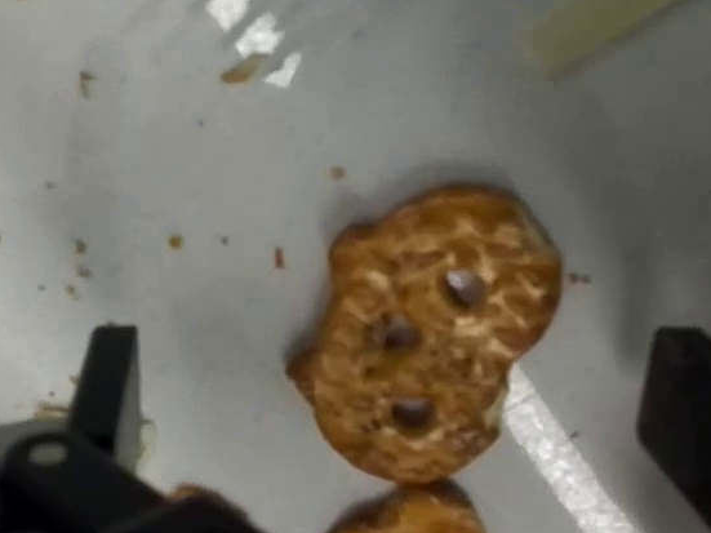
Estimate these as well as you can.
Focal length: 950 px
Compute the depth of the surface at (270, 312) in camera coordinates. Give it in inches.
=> Roughly 6.9 inches.
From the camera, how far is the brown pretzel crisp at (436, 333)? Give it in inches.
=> It's about 6.8 inches away.
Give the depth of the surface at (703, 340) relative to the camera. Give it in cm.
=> I'd say 15.7 centimeters.
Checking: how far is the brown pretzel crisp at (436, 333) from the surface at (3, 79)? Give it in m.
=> Looks like 0.089 meters.
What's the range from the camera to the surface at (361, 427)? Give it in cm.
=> Looks like 18.0 centimeters.
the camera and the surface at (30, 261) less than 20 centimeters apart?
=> yes
